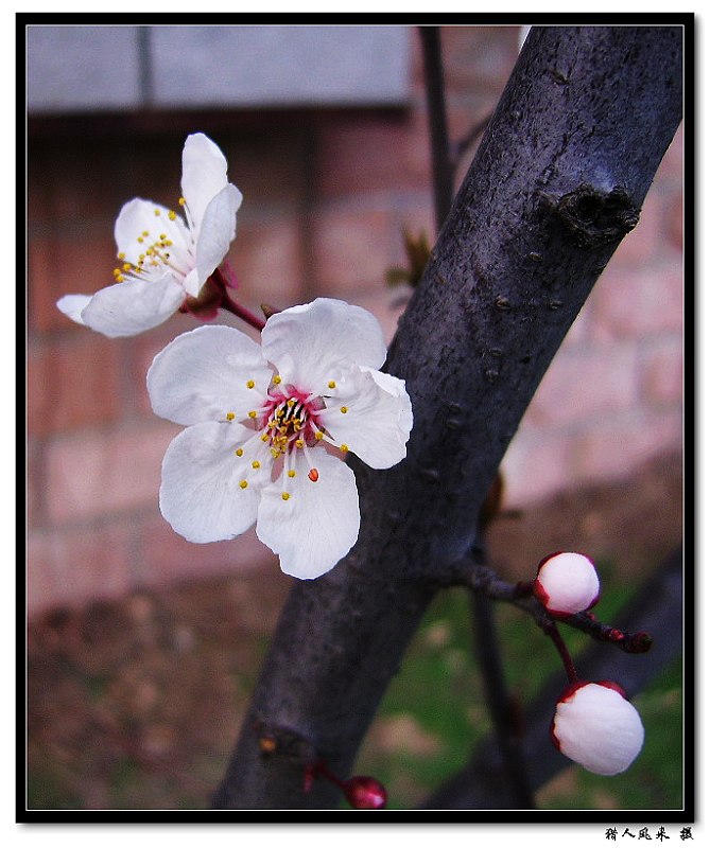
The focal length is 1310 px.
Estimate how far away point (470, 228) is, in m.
0.128
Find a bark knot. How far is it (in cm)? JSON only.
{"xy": [596, 214], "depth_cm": 12.5}
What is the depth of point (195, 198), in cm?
13.6
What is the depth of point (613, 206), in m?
0.125
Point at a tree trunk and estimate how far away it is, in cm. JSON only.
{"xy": [463, 382], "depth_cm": 13.0}
